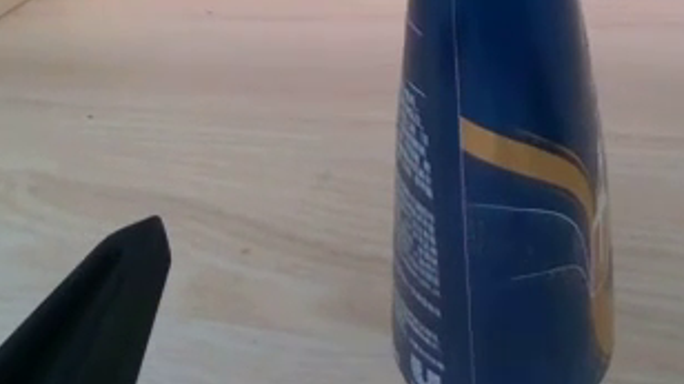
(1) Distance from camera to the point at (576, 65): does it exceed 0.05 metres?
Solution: Yes
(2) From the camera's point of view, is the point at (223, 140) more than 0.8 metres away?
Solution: No
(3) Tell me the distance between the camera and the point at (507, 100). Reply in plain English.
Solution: The camera sees the point at (507, 100) at a depth of 0.120 metres.
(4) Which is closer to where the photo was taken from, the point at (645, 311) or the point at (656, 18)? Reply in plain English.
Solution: When the point at (645, 311) and the point at (656, 18) are compared by distance to the camera, the closer is the point at (645, 311).
